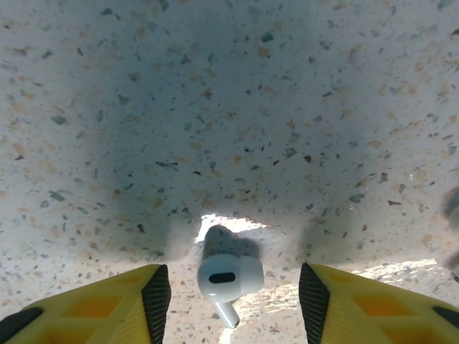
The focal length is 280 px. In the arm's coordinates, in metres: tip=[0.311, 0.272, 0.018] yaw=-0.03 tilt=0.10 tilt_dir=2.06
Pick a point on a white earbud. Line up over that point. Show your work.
White earbud: pixel (226, 276)
Going straight down, the gripper lands at: (234, 279)
Error right in the picture ≈ -0.002 m
Error up in the picture ≈ 0.005 m
Picture right, in the arm's axes = (cos(yaw), sin(yaw)) = (cos(-0.03), sin(-0.03)) = (1.000, -0.030)
Picture up, in the arm's axes = (-sin(yaw), cos(yaw)) = (0.030, 1.000)
Move = error right · picture right + error up · picture up = -0.002 · (1.000, -0.030) + 0.005 · (0.030, 1.000) = (-0.002, 0.005) m
Target = tip + move = (0.311, 0.272) + (-0.002, 0.005) = (0.309, 0.277) m
Length of the move = √((-0.002)² + 0.005²) = 0.005 m
Lined up to begin with (within 0.02 m)? 0.005 < 0.02, so yes
